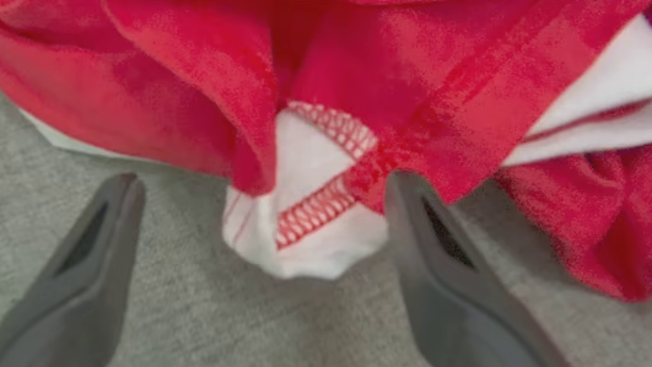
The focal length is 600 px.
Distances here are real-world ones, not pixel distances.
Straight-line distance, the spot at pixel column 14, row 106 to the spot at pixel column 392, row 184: 8.8cm.
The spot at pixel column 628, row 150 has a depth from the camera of 13.4cm.
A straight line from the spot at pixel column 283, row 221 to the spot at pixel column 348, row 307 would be 2.5cm long.
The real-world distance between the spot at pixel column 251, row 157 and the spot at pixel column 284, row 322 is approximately 3.3cm.
